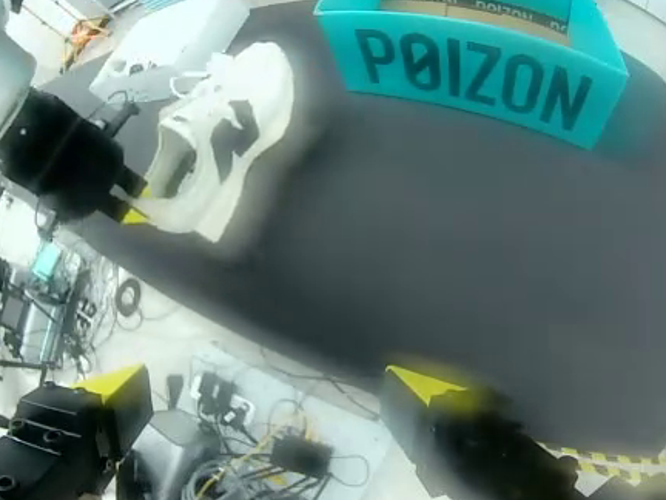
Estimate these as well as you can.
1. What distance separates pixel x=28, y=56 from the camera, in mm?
The camera is 112 millimetres from pixel x=28, y=56.
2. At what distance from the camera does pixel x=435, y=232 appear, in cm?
About 38.7 centimetres.
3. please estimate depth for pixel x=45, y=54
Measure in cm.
About 249.3 centimetres from the camera.
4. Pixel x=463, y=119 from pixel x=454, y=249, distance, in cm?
~19.3 centimetres
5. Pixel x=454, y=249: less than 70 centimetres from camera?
Yes.
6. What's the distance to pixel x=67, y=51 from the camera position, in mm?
I'd estimate 2790 millimetres.
